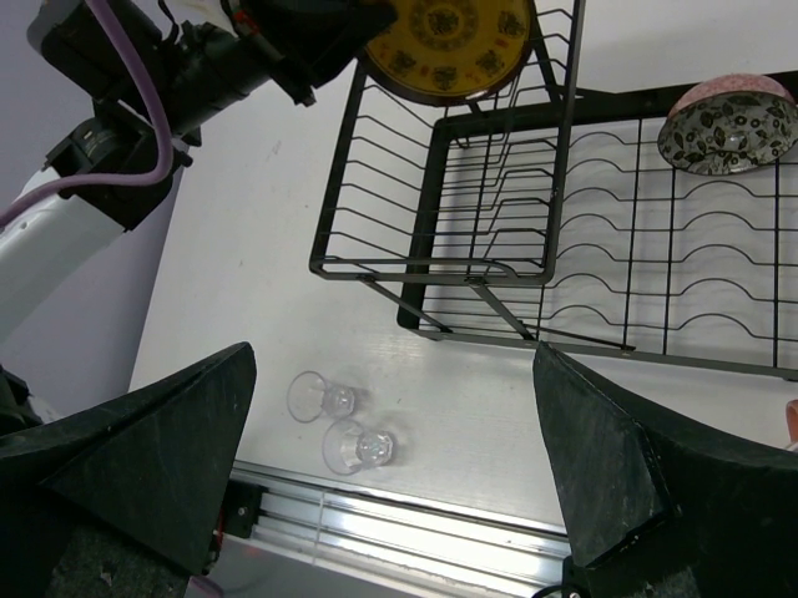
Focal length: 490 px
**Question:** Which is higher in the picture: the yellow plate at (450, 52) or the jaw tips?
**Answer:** the yellow plate at (450, 52)

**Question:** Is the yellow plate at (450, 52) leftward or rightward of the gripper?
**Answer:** right

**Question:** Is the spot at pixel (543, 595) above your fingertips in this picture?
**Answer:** no

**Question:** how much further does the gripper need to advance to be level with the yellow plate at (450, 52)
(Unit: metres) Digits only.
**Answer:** 0.348

